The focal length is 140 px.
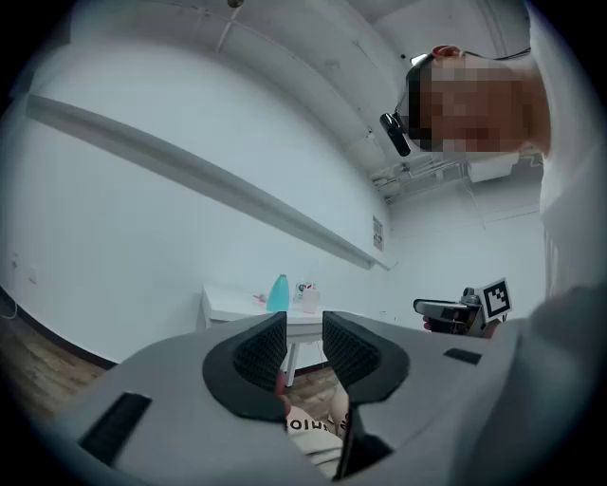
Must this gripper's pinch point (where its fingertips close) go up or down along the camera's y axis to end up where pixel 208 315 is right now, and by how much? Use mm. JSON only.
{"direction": "down", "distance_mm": 150}

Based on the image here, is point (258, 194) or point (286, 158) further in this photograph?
point (286, 158)

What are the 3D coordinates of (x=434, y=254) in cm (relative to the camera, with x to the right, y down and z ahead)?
(236.1, 20.3, 205.0)

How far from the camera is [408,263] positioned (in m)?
2.390

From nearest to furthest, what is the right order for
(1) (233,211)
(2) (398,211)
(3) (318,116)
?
(1) (233,211) < (3) (318,116) < (2) (398,211)

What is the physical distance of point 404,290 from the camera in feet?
7.424

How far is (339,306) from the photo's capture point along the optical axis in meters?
1.621

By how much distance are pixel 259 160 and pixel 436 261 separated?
3.037 meters

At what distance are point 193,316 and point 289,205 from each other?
1070 mm

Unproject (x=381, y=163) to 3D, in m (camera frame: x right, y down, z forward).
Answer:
(1.440, -1.482, 2.262)

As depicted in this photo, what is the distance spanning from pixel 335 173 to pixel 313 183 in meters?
0.531

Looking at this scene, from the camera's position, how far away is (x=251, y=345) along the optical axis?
0.233 ft

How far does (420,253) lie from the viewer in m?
2.262

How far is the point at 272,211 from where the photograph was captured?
1.217m

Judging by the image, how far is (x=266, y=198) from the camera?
1103 millimetres

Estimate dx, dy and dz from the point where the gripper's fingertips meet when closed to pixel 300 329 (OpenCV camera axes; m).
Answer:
(-0.023, 0.282, 0.397)

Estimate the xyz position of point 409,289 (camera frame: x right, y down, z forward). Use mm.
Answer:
(1925, 850, 2209)

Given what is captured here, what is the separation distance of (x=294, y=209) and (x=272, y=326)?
1154 millimetres

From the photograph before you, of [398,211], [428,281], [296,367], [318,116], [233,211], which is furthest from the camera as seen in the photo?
[398,211]

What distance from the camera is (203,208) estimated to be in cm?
85.7

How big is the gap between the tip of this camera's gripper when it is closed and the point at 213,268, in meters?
0.973

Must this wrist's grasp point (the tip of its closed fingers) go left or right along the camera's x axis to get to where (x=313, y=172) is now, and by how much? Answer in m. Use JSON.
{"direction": "right", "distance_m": 0.093}

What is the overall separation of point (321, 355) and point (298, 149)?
2238mm

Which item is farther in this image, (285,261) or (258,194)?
(285,261)

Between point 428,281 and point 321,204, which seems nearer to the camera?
point 321,204

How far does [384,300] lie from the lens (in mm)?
2464

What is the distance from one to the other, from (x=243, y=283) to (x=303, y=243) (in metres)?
0.675
